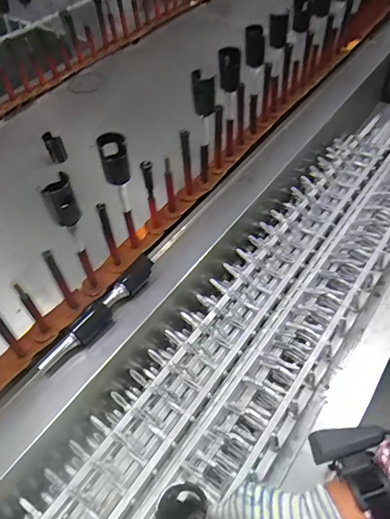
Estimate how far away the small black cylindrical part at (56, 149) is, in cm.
97.3
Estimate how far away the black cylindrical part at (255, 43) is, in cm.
81.6
